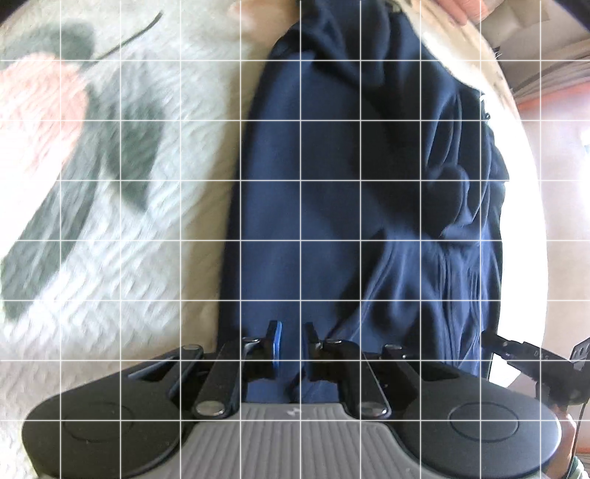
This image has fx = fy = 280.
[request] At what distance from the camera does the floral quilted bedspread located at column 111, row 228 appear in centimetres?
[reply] 14.1 centimetres
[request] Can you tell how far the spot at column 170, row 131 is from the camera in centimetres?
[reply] 15.8 centimetres
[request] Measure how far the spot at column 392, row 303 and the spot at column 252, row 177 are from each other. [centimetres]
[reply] 14.5 centimetres
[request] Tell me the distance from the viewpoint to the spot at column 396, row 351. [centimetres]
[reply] 8.9 centimetres
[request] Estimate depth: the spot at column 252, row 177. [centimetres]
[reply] 17.6 centimetres
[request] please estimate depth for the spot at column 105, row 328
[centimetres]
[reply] 13.6 centimetres
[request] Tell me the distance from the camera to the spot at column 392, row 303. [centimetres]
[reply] 21.4 centimetres
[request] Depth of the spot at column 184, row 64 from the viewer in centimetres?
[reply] 16.0 centimetres
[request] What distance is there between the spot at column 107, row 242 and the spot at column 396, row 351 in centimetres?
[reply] 16.3 centimetres
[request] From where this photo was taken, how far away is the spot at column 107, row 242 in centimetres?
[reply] 13.9 centimetres
